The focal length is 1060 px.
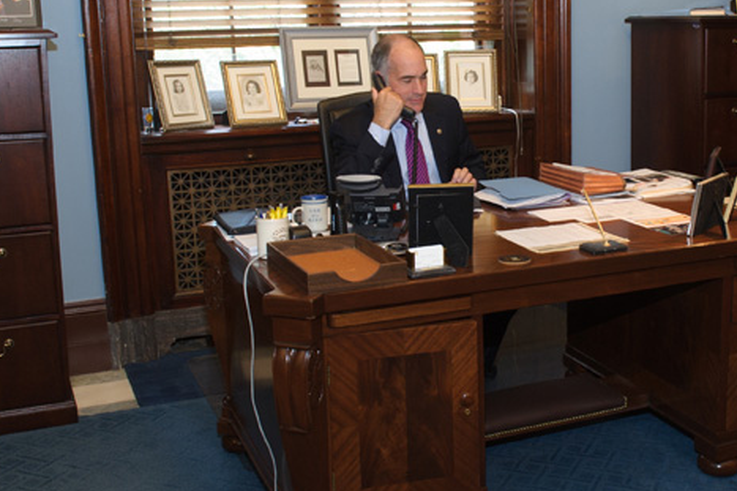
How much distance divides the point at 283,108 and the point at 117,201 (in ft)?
2.44

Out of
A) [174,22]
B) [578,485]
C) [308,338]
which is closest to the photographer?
[308,338]

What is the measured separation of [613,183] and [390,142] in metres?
0.79

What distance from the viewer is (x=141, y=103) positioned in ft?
14.3

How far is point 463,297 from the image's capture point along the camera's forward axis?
8.37 feet

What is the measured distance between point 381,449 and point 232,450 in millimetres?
954

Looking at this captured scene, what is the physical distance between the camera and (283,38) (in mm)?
4465

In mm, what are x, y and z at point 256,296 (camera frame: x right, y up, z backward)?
(-278, -127, -2784)

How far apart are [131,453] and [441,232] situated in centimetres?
141

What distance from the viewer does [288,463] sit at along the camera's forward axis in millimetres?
2602

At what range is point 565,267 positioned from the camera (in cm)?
262

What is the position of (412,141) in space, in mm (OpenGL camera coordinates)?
(156, 362, -3694)

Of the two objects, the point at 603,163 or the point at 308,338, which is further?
the point at 603,163

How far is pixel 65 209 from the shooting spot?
4.30 m

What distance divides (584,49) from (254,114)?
1.53 m

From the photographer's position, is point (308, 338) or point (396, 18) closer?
point (308, 338)

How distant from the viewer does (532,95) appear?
15.4 ft

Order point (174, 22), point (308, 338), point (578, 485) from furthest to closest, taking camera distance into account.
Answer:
point (174, 22) → point (578, 485) → point (308, 338)

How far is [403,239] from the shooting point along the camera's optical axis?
9.37 ft

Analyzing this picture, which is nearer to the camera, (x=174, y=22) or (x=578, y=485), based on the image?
(x=578, y=485)

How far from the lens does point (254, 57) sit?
4565 millimetres

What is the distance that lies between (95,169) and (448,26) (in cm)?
163

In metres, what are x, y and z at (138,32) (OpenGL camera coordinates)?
(-0.90, 0.85, -4.37)
